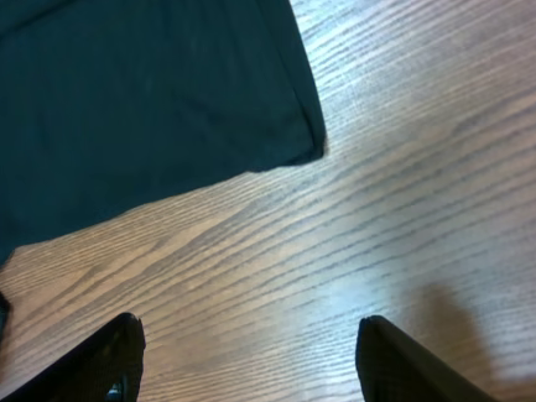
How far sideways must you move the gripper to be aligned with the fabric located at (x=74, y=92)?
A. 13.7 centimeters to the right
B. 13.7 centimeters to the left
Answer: B
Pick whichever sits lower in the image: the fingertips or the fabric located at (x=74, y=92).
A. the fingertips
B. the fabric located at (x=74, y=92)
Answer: A
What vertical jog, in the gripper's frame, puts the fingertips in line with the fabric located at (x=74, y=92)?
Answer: 1.1 centimeters up
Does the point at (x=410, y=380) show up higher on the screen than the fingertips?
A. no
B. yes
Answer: A
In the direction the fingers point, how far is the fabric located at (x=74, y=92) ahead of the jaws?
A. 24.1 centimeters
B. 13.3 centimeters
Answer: A
